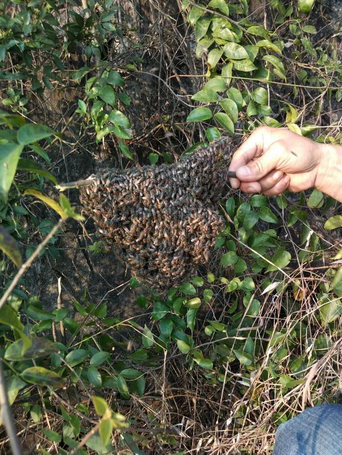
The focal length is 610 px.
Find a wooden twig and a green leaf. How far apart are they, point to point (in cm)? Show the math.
Wooden twig: at (60, 308), depth ≈ 91.5 cm
Green leaf: at (31, 350), depth ≈ 60.3 cm
Difference across the image ≈ 2.9 cm
Depth difference = 91.5 − 60.3 = 31.2 cm
Straight-line distance = √(difference across the image² + depth difference²) = √(2.9² + 31.2²) = 31.3 cm
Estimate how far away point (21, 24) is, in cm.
84.6
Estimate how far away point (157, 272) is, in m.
0.75
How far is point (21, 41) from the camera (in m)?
0.85
